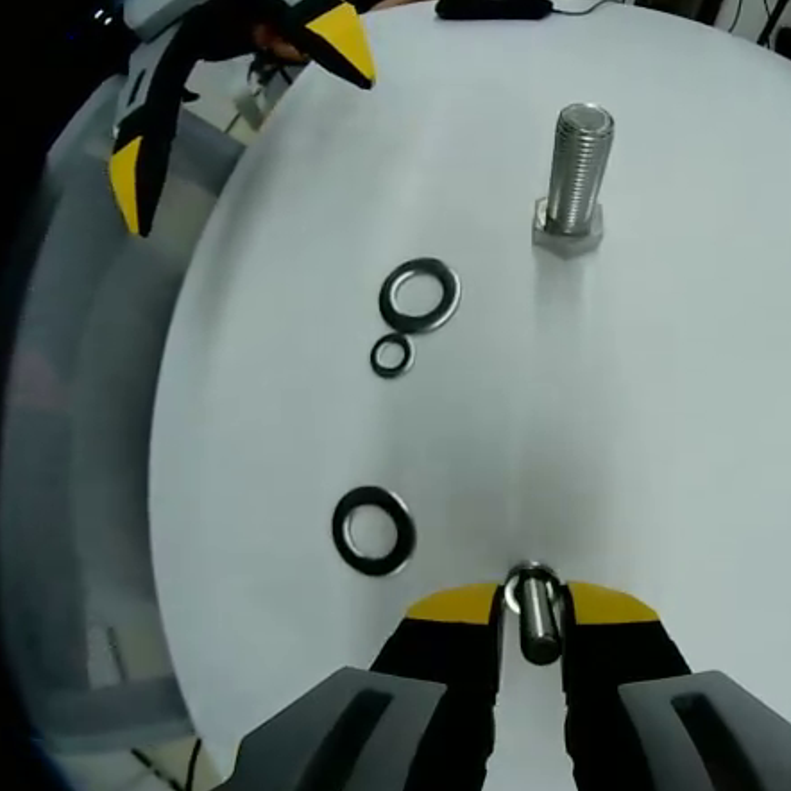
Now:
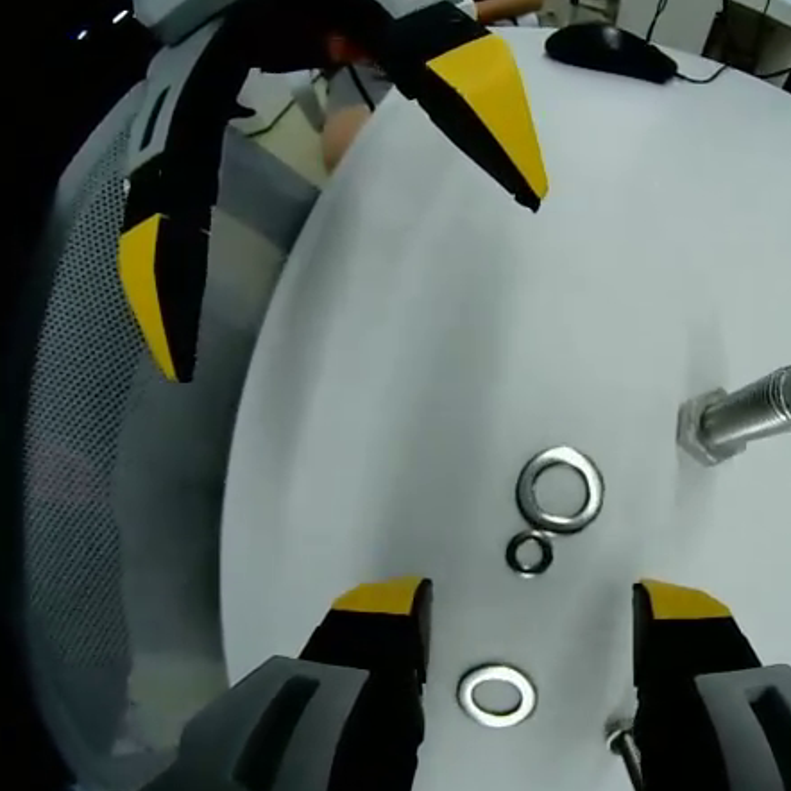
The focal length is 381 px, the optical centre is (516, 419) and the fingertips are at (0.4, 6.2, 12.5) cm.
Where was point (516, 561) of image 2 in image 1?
[378, 364]
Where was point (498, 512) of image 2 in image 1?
[364, 324]
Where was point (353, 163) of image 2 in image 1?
[277, 119]
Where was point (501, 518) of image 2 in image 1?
[368, 330]
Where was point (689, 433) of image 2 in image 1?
[541, 231]
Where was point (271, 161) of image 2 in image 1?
[214, 132]
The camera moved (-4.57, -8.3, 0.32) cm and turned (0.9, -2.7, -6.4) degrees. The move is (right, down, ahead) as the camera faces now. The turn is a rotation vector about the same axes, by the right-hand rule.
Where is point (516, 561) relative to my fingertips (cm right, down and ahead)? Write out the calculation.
In image 1: (378, 364)
Lens distortion: small
With the camera's turn undone = (378, 364) rotated by (-0.9, 2.7, 6.4) degrees = (405, 357)
Disparity in y = 357 − 561 = -204 px
Pixels from centre = 357 − 419 = -62 px
Depth = (focal length × move down − pixels from centre × move ahead) / disparity = (381 × (-8.3) − (-62) × 0.32) / (-204) = (-3162.3 − (-19.84)) / (-204) = -3142.46 / (-204) = 15.4 cm
Right of the camera ≈ 0.0 cm
Down from the camera ≈ 6.0 cm
From the fingertips = (right, down, depth) − fingertips = (0.0, 6.0, 15.4) − (0.4, 6.2, 12.5) = (-0.4, -0.2, 2.9) cm
Between the fingers? no
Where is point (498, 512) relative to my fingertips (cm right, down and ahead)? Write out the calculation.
In image 1: (364, 324)
Lens distortion: small
With the camera's turn undone = (364, 324) rotated by (-0.9, 2.7, 6.4) degrees = (396, 317)
Disparity in y = 317 − 512 = -195 px
Pixels from centre = 317 − 419 = -102 px
Depth = (focal length × move down − pixels from centre × move ahead) / disparity = (381 × (-8.3) − (-102) × 0.32) / (-195) = (-3162.3 − (-32.64)) / (-195) = -3129.66 / (-195) = 16.0 cm
Right of the camera = (x − centre x) × depth / focal length = (498 − 516) × 16.0 / 381 = -0.8 cm
Down from the camera = (y − centre y) × depth / focal length = (512 − 419) × 16.0 / 381 = 3.9 cm
From the fingertips = (right, down, depth) − fingertips = (-0.8, 3.9, 16.0) − (0.4, 6.2, 12.5) = (-1.2, -2.3, 3.5) cm
Between the fingers? no
